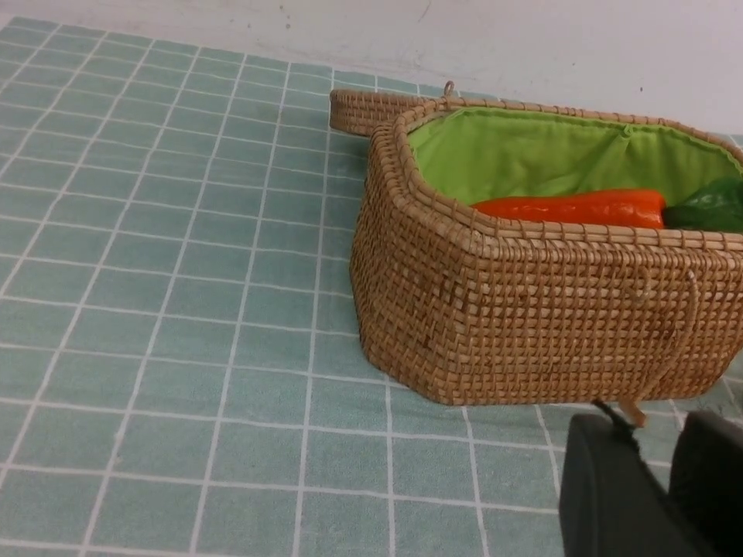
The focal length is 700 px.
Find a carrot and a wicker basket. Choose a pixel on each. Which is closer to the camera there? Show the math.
Carrot: at (614, 207), depth ≈ 45.5 cm
Wicker basket: at (521, 312), depth ≈ 38.2 cm
Depths: 38.2 < 45.5
Answer: wicker basket
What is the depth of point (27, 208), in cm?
50.5
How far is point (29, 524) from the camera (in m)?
0.323
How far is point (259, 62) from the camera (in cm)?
78.9
